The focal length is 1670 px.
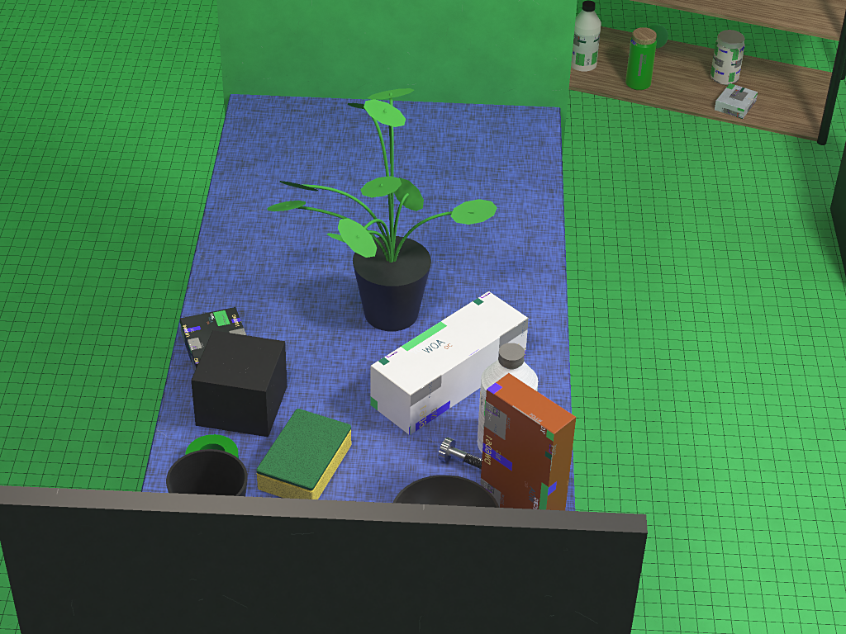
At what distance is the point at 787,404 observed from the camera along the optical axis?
315.2cm

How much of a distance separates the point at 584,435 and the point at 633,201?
72.4cm

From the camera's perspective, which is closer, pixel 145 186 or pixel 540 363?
pixel 540 363

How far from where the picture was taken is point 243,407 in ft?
6.563

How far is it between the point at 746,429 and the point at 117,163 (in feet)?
4.917

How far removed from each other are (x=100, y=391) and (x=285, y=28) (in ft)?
3.126

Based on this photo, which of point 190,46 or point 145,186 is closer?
point 145,186

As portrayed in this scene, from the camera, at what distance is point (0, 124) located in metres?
3.775

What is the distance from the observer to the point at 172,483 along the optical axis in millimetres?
1839

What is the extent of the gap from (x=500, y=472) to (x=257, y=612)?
0.538 metres

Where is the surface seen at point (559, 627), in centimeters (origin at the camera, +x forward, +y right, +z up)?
(142.7, 11.7, -26.6)

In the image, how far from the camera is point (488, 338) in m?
2.066

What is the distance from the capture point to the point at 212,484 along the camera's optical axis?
1.886 m

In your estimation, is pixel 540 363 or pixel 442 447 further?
pixel 540 363

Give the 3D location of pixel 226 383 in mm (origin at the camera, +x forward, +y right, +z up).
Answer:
(1983, -233, -79)

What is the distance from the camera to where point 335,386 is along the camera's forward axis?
82.51 inches

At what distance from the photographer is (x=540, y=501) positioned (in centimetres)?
188.0

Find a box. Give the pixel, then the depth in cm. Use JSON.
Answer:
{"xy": [444, 362], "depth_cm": 203.1}
